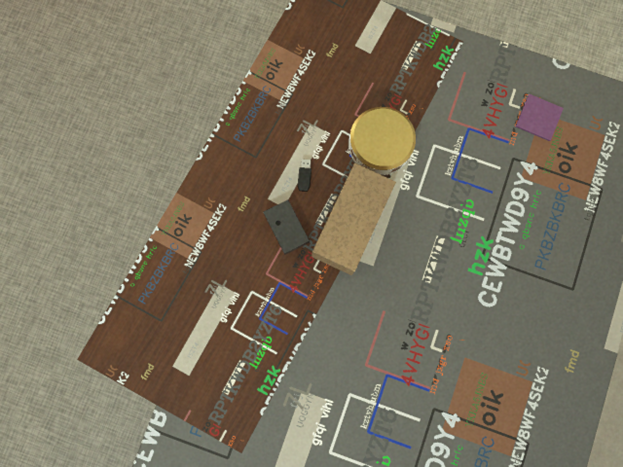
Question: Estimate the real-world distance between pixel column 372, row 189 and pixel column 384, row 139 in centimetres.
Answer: Approx. 7 cm.

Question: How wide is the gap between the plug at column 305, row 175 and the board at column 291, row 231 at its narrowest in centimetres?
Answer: Approx. 2 cm.

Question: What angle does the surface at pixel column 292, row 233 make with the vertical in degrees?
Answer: Approx. 90 deg.

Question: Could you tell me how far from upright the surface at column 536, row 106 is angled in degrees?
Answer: Approx. 90 deg.

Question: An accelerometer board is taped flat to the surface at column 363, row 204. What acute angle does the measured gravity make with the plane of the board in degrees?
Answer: Approx. 90 deg.

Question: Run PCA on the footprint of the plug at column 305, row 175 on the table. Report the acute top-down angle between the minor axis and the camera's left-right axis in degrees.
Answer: Approx. 1 deg.

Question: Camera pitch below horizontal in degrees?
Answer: Approx. 81 deg.

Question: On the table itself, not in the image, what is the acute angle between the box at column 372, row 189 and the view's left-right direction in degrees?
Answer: Approx. 65 deg.

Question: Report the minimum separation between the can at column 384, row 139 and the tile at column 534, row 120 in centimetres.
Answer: Approx. 14 cm.

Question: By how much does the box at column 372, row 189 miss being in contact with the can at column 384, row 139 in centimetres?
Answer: Approx. 1 cm.

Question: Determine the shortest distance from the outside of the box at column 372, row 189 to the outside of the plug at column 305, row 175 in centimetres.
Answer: Approx. 4 cm.

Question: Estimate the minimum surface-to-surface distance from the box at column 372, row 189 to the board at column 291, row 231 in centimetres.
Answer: Approx. 1 cm.

